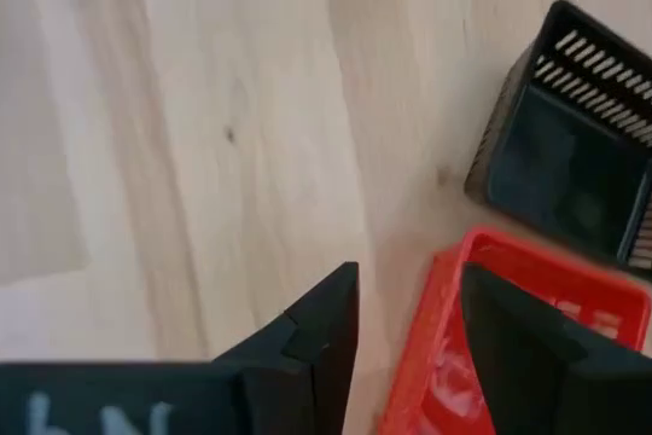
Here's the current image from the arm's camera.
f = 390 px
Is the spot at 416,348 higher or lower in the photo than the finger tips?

lower

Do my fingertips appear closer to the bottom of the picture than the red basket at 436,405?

no

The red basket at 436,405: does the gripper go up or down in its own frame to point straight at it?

down

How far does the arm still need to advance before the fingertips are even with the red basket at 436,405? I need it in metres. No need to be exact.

~0.08 metres

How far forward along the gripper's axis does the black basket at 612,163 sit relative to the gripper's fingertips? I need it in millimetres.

~169 millimetres

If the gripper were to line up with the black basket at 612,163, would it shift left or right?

right

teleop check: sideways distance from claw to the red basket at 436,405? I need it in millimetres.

28 millimetres to the right

